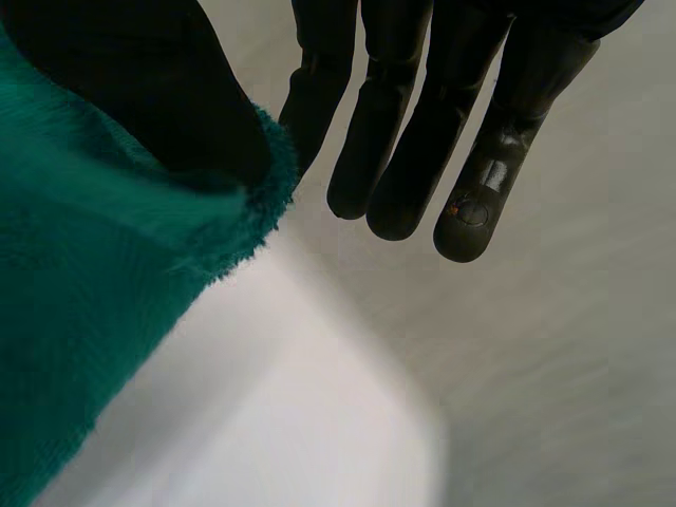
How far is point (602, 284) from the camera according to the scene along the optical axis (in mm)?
547

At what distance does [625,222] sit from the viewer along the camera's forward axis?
0.518m

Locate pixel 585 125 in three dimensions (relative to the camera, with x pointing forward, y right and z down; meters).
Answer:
(0.505, 0.308, -0.153)

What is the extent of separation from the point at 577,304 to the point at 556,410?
0.561 ft

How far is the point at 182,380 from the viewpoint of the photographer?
0.387 m

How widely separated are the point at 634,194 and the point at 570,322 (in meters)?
0.186

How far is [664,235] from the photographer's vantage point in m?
0.508

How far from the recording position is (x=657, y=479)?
0.591m

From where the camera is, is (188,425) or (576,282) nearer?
(188,425)

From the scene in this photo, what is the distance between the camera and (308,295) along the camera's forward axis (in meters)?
0.595

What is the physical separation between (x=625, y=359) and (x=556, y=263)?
0.164 metres

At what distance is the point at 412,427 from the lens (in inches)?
23.39

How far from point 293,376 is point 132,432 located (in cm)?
19.0

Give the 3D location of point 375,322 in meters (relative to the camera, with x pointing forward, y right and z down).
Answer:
(0.670, 0.066, 0.117)

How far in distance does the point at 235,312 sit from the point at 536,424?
19.20 inches

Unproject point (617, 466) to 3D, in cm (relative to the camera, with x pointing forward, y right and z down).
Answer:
(60.4, 41.5, 31.7)

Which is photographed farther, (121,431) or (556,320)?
(556,320)

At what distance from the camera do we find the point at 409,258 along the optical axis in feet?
2.048

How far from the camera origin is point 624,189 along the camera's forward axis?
50.9cm

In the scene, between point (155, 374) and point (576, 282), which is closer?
point (155, 374)

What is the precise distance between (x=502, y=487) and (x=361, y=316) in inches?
14.47
